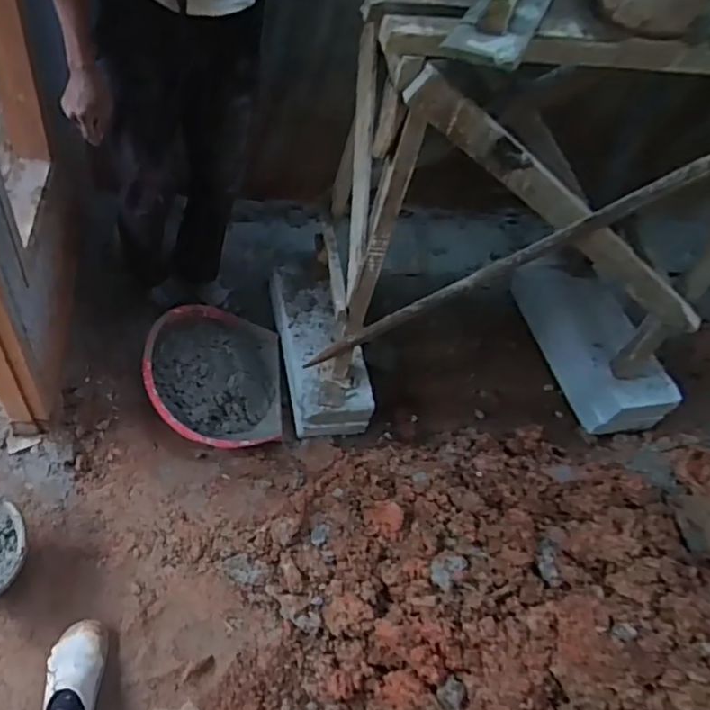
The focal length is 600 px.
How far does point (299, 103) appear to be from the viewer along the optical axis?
180.0cm

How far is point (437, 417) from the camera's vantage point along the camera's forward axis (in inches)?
69.59

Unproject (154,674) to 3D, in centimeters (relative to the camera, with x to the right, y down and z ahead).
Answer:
(-45.0, 70.4, 123.6)

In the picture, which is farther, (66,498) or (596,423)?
(596,423)

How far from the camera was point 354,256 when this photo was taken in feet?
4.57

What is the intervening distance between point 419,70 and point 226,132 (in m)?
0.52

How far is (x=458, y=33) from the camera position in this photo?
3.396ft

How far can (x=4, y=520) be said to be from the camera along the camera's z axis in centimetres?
120.0

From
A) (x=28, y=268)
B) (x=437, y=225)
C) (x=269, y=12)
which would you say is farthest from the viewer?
(x=437, y=225)

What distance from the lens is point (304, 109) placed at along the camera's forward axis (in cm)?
182.6

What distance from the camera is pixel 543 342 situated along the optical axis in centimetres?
203.2

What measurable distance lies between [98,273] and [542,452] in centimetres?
128.7

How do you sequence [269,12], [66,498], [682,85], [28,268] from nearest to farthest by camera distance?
[28,268] < [66,498] < [269,12] < [682,85]

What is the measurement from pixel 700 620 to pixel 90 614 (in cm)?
117.3

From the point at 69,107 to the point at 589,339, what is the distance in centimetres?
154.3

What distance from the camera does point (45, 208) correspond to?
4.269 ft

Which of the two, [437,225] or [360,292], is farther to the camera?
[437,225]

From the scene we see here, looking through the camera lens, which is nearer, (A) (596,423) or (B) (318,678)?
(B) (318,678)

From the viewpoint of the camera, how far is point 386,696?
127.3 centimetres

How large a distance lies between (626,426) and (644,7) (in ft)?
3.58

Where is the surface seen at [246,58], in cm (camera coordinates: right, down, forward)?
(-25.8, -64.9, 132.7)

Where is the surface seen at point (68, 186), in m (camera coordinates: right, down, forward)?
(-0.758, -0.443, 1.460)

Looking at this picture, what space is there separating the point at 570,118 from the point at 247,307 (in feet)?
3.69
